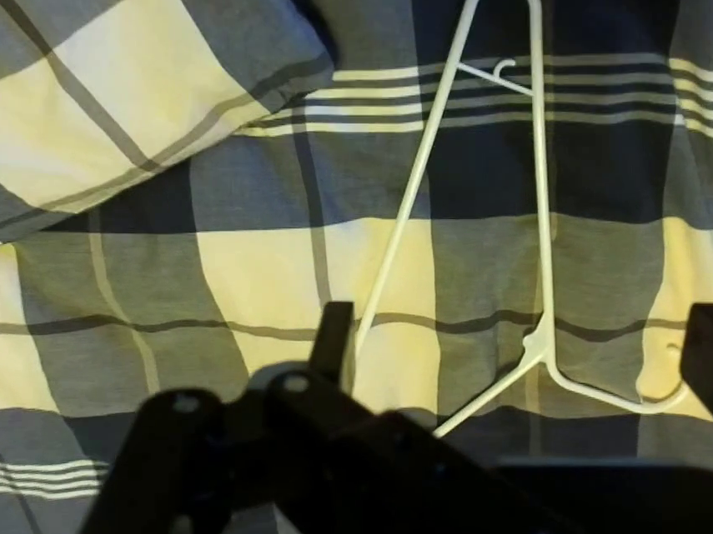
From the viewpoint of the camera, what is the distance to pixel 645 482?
0.09 m

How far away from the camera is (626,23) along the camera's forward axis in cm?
32.3

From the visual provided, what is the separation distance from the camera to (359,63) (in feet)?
1.18

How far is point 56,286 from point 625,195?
0.39 meters

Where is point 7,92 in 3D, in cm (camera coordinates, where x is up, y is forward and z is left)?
(9.5, 34.6, 18.8)

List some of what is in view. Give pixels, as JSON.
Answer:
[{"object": "white hanger", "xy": [542, 210]}]

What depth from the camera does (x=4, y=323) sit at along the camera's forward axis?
1.563 feet

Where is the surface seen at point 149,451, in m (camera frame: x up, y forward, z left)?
(-0.029, 0.098, 0.032)

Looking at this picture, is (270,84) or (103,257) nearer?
(270,84)

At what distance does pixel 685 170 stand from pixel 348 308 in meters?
0.29

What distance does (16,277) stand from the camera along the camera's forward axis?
1.502 feet

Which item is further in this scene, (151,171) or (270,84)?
(151,171)

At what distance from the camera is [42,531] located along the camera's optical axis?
1.871 ft

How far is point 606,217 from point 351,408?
1.006 ft

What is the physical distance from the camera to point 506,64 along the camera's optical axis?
349 mm

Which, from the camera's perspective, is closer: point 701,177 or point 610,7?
point 610,7

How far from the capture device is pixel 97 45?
33.5 centimetres

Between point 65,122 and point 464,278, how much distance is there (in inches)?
10.07
